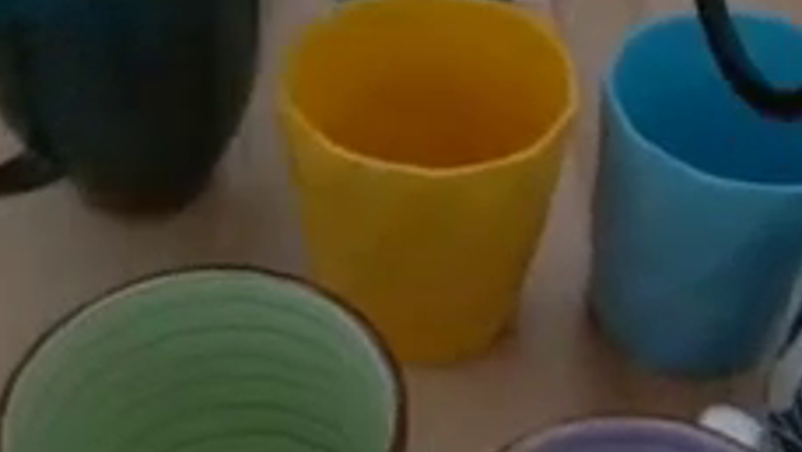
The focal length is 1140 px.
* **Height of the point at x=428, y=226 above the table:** 0.076 m
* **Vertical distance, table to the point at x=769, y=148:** 0.061 m
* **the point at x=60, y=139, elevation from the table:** 0.060 m
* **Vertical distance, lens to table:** 0.304 m
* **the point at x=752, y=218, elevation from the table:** 0.085 m
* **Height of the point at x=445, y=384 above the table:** 0.000 m
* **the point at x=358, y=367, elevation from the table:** 0.097 m
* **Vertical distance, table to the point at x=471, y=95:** 0.072 m
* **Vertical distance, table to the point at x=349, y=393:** 0.089 m
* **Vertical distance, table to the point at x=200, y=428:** 0.068 m
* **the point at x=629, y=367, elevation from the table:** 0.000 m
